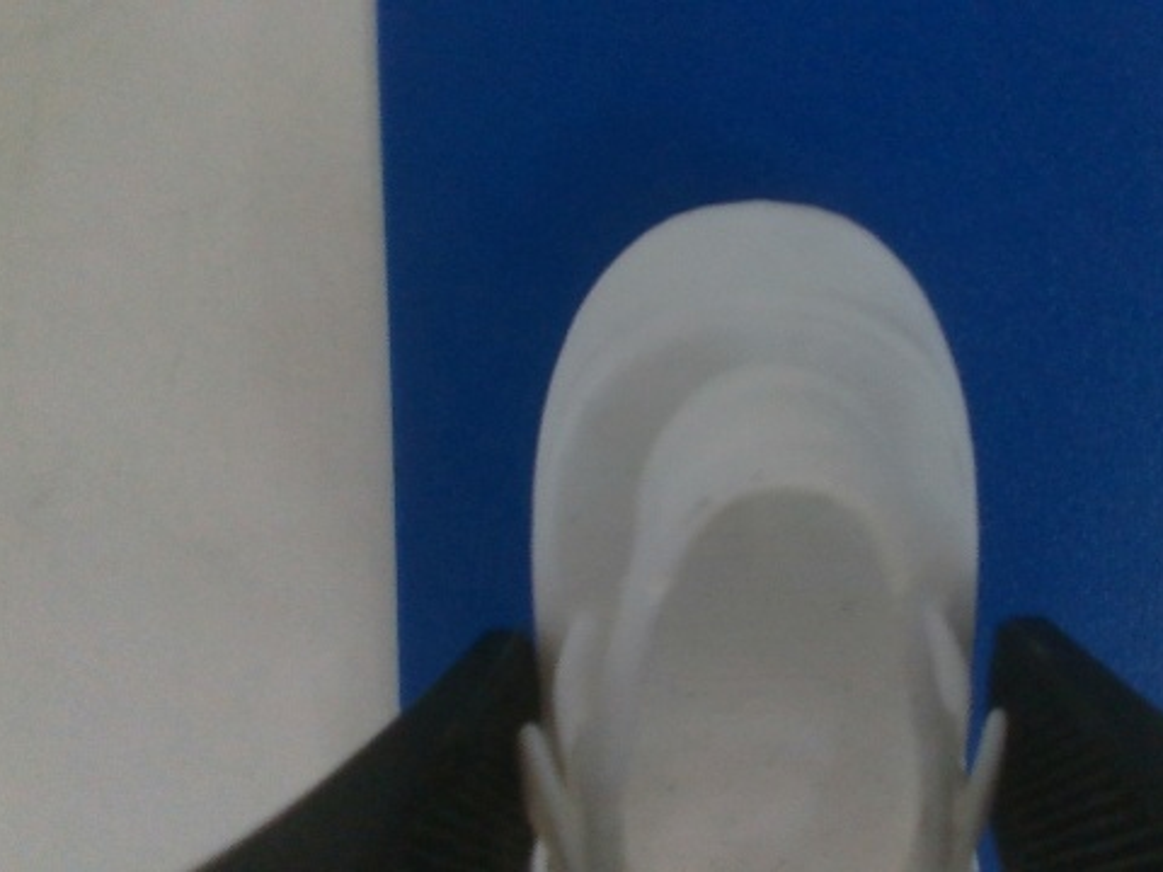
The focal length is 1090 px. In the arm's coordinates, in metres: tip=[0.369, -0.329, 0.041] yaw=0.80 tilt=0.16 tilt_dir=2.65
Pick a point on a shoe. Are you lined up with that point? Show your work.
Shoe: at (764, 485)
Spot straight below the gripper: (773, 705)
Error right in the image ≈ 0.000 m
Error up in the image ≈ 0.025 m
Image right, in the arm's axes = (cos(yaw), sin(yaw)) = (cos(0.80), sin(0.80)) = (0.697, 0.717)
Image up, in the arm's axes = (-sin(yaw), cos(yaw)) = (-0.717, 0.697)
Move = error right * image right + error up * image up = 0.000 * (0.697, 0.717) + 0.025 * (-0.717, 0.697) = (-0.018, 0.017) m
New position = tip + move = (0.369, -0.329) + (-0.018, 0.017) = (0.351, -0.312) m
Length of the move = sqrt((-0.018)^2 + 0.017^2) = 0.025 m
Lined up (within 0.02 m)? 0.025 >= 0.02, so no
